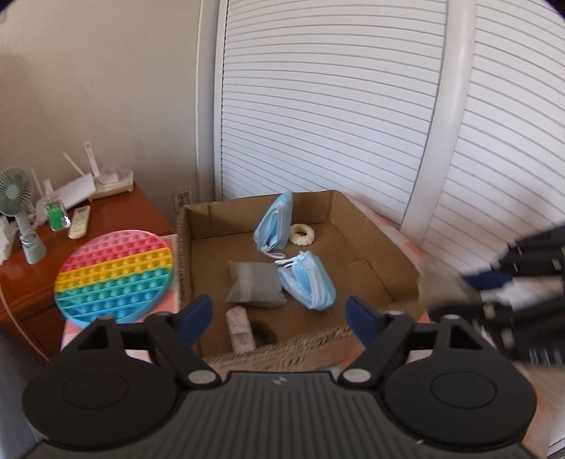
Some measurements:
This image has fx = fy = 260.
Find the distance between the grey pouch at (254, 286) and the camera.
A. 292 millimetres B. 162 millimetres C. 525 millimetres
A.
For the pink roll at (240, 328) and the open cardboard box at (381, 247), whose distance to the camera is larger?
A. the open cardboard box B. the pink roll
A.
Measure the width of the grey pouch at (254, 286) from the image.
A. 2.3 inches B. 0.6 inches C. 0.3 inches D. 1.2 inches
A.
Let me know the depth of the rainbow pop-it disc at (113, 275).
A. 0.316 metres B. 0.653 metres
A.
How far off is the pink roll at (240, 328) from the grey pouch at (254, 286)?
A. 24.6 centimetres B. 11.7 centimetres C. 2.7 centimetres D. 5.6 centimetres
D.
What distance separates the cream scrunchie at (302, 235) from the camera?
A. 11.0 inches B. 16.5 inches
B.
